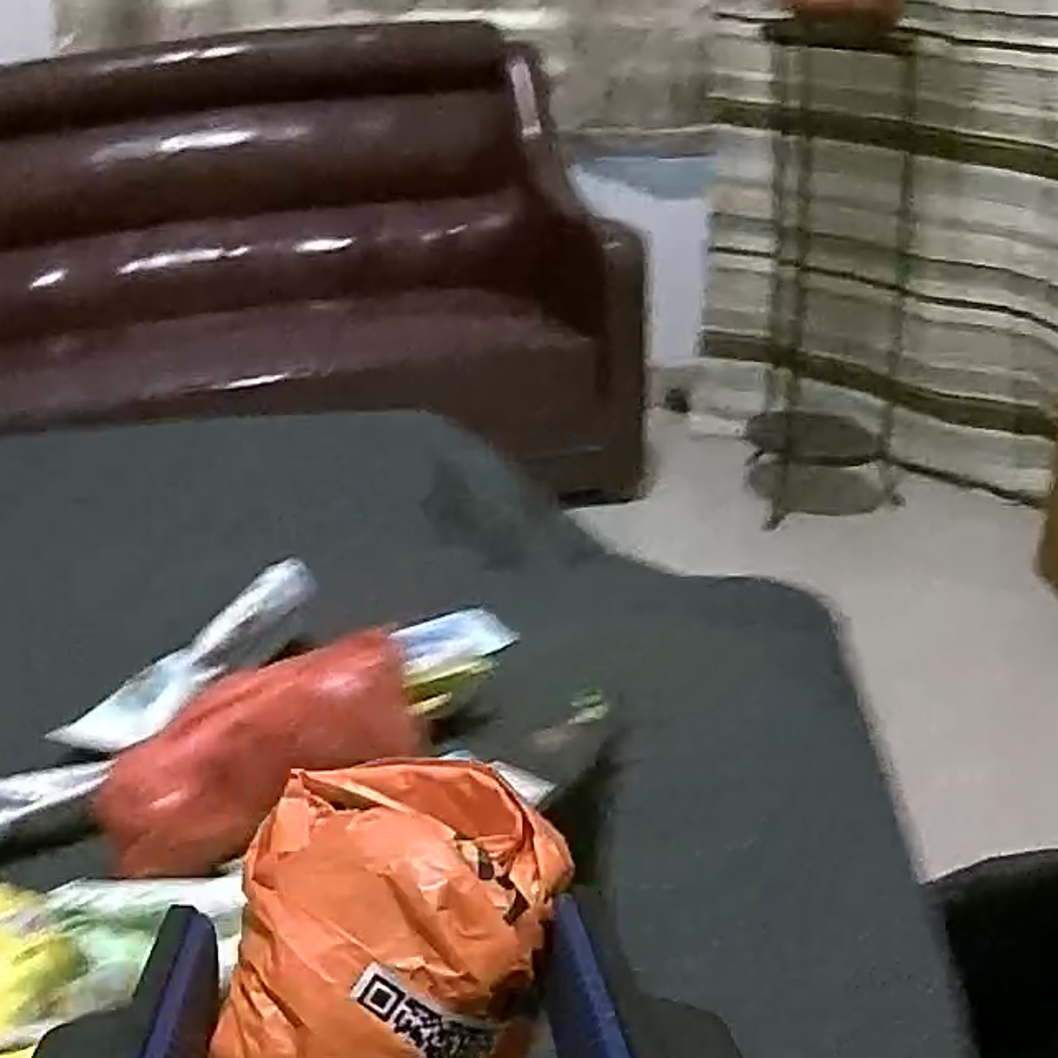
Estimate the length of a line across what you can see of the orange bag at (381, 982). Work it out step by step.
True size ≈ 3.1 cm
Opposite edges: (240, 956), (516, 1008)
Size in pixels = √((516 - 240)² + (1008 - 956)²) = 281 px
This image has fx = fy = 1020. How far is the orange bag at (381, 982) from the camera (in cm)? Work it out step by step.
Depth = focal length · true size / size in pixels = 1020 · 3.1 / 281 = 11.3 cm
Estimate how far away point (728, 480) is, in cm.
197.9
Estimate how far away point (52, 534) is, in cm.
49.5
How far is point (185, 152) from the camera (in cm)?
193.7
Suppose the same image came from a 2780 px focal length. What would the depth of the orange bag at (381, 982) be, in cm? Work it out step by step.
Depth = focal length · true size / size in pixels = 2780 · 3.1 / 281 = 30.7 cm
